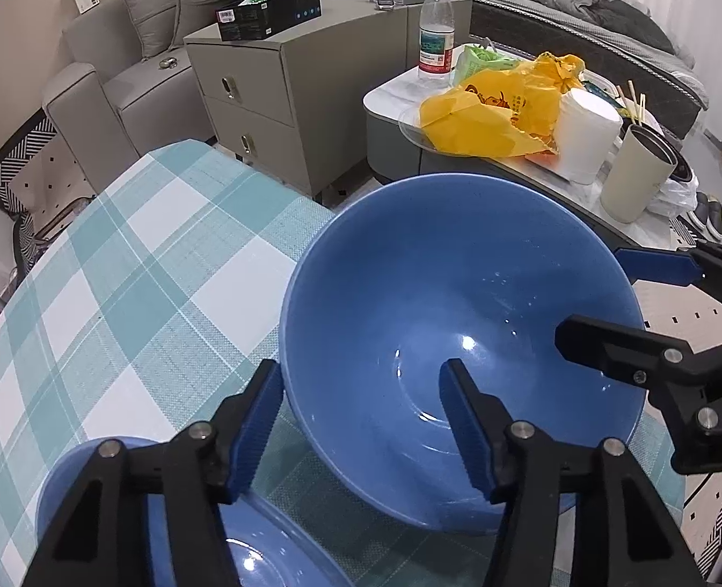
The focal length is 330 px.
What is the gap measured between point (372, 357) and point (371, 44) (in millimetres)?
660

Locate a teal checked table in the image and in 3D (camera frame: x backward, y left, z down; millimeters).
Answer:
(151, 267), at (-252, 189, -22)

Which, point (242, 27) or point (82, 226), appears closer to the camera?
point (82, 226)

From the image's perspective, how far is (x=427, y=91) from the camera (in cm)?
54.1

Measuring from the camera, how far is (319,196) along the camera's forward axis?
79.2cm

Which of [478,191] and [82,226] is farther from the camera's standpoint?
[82,226]

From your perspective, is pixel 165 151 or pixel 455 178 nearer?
pixel 455 178

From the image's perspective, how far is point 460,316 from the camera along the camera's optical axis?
0.192m

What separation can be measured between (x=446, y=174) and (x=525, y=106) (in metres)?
0.411

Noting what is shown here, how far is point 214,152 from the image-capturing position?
1.070 feet

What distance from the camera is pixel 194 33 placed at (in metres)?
0.551

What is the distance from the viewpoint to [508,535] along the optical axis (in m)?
0.045

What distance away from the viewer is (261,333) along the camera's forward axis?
0.219m

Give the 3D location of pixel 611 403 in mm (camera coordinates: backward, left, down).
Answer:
(-116, -118, 53)

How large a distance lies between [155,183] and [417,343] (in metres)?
0.333

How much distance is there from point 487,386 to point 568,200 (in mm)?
362

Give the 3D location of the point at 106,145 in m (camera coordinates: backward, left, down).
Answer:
(-0.702, 0.782, -0.439)

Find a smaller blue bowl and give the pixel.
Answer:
(257, 567)

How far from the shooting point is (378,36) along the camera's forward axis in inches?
21.17

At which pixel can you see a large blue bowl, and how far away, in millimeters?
[450, 320], 192 millimeters
